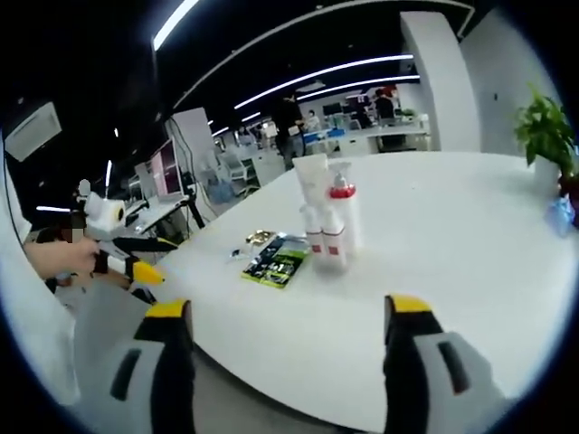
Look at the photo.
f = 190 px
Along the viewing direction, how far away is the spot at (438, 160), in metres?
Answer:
about 0.65 m
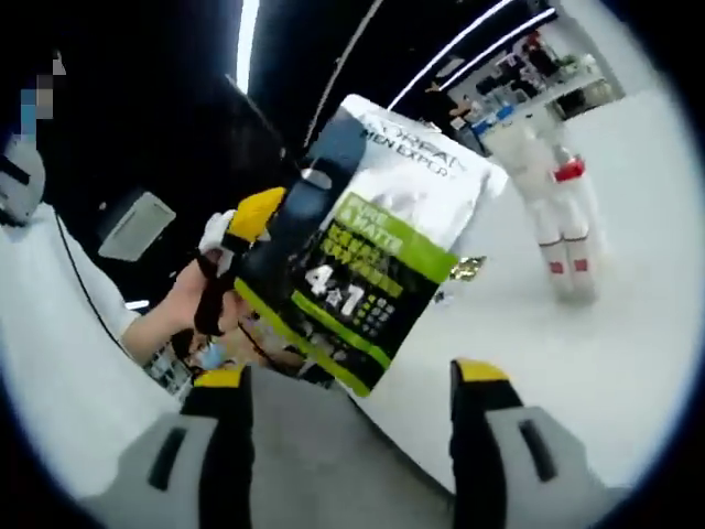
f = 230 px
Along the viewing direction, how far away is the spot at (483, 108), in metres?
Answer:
about 3.25 m
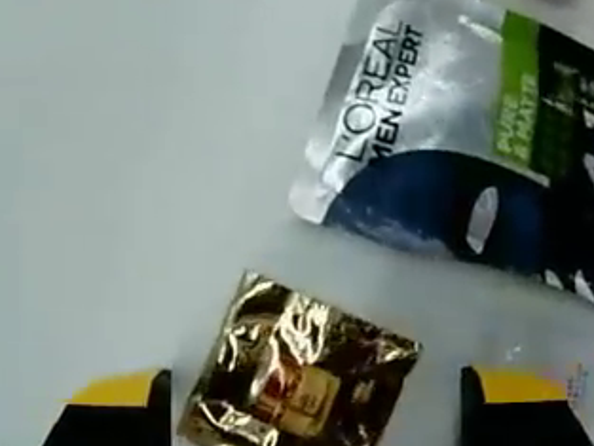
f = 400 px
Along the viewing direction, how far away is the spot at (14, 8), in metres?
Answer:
about 0.17 m
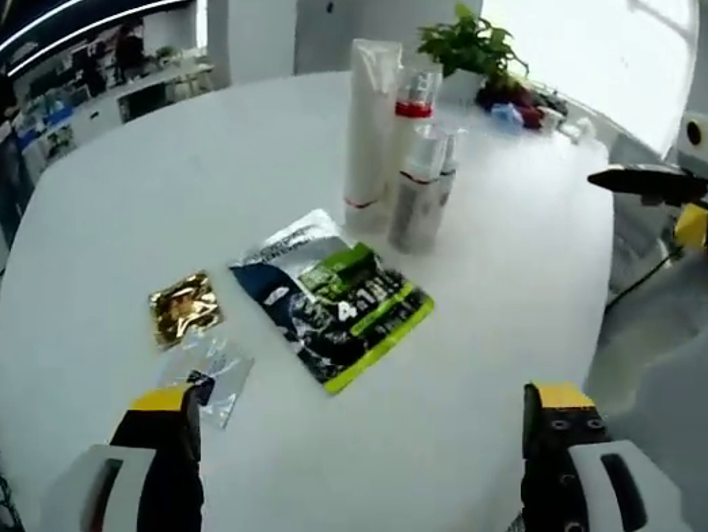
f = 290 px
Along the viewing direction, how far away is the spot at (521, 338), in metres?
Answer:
about 0.22 m
